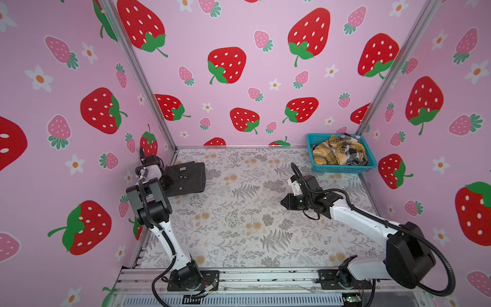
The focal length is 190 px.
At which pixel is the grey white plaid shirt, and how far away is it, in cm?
(354, 157), 101.5 cm
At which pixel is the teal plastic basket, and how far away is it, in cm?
(319, 168), 105.5 cm
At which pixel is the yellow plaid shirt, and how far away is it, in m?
(330, 152), 1.056 m
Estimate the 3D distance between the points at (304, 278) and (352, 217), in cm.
40.3
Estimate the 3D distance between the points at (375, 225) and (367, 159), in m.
0.69
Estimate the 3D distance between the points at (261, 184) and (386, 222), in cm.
65.8
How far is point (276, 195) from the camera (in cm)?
101.1
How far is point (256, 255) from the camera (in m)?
0.82
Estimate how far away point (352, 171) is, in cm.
107.0
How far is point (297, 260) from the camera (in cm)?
80.5
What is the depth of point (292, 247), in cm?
83.9
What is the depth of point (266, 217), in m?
0.93
